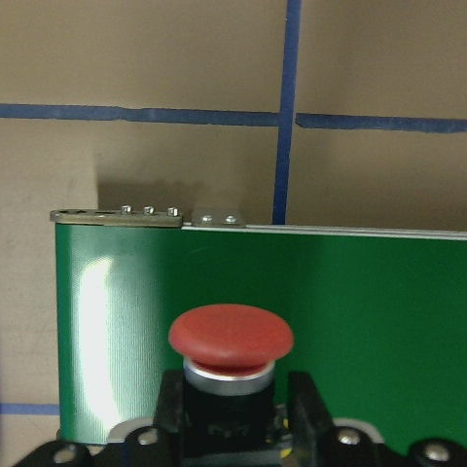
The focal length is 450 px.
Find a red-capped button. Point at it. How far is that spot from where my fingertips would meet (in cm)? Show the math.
Where the fingertips would meet: pixel (242, 397), depth ≈ 16.0 cm
Red-capped button: pixel (234, 338), depth ≈ 13.7 cm
Ahead = object depth - fingertip depth = 13.7 - 16.0 = -2.3 cm
Right of the fingertips ≈ -0.4 cm
Down from the fingertips ≈ -2.6 cm
Distance = √(ahead² + right² + down²) = √((-2.3)² + (-0.4)² + (-2.6)²) = 3.5 cm
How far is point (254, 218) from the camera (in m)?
0.344
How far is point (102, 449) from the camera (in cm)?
10.7
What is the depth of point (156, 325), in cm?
28.9
